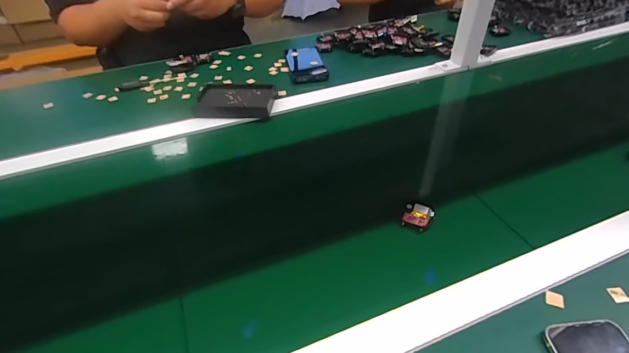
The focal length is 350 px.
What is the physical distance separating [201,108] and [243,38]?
1.806 feet

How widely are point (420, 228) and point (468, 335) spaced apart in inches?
5.04

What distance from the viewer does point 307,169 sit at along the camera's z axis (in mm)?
790

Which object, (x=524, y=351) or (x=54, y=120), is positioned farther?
(x=54, y=120)

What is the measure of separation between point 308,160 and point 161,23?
43.6cm

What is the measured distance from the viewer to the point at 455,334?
0.333 metres

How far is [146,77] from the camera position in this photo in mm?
746

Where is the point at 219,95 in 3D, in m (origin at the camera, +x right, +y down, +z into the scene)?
(-0.174, -0.149, 0.648)

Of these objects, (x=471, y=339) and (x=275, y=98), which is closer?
(x=471, y=339)

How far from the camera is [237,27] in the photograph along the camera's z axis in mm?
1059

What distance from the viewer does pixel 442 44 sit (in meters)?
0.797

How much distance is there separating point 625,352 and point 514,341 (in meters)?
0.089

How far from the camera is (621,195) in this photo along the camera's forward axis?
66.4 centimetres

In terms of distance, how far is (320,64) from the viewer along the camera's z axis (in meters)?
0.752

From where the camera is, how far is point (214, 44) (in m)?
1.043

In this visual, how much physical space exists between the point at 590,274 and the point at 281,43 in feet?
2.571

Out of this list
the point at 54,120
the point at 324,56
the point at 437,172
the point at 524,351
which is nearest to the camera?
the point at 524,351

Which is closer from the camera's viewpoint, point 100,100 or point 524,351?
point 524,351

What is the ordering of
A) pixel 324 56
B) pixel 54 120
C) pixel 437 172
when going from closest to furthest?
pixel 54 120 → pixel 324 56 → pixel 437 172

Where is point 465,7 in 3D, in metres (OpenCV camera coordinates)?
(0.296, -0.331, 0.690)

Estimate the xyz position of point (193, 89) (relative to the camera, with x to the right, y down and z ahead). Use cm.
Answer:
(-24.3, -17.5, 70.8)

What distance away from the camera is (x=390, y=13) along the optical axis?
1.311 metres

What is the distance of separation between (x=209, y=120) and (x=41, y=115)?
33.4 centimetres
